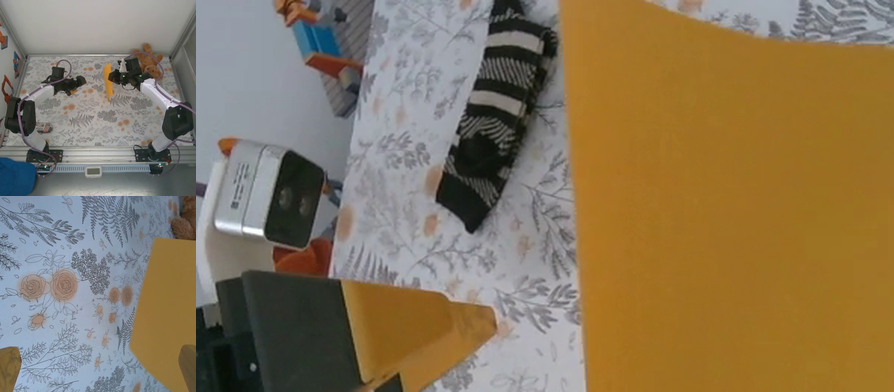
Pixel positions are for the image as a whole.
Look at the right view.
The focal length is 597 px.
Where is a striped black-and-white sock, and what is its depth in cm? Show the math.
Pixel: (496, 101)
Endpoints: (464, 226), (526, 18)
Size in the image = √((526 - 464)² + (226 - 18)²) = 217 px
True size ≈ 16.3 cm
Depth = focal length × true size / size in the image = 597 × 16.3 / 217 = 44.8 cm
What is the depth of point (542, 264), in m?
0.412
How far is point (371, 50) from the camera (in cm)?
65.0
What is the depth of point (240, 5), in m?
0.631
